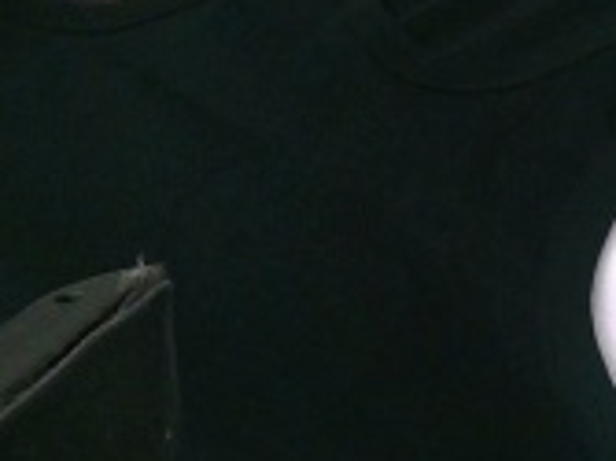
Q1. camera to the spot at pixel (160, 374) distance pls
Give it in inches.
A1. 4 in

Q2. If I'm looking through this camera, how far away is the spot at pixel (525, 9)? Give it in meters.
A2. 0.30 m

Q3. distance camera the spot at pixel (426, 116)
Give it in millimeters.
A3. 286 mm

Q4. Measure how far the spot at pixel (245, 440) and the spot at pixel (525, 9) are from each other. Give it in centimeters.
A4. 19 cm

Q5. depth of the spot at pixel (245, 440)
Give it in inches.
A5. 9 in

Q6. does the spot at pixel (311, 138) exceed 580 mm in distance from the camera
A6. nope

